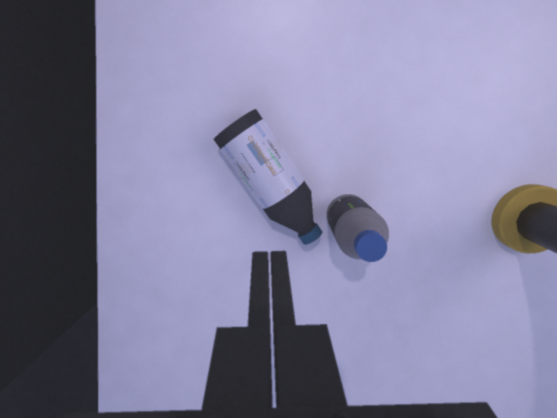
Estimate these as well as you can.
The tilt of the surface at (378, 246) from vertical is 90 deg.
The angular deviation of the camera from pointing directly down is 14 deg.
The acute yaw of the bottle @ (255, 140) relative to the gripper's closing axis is 57 deg.
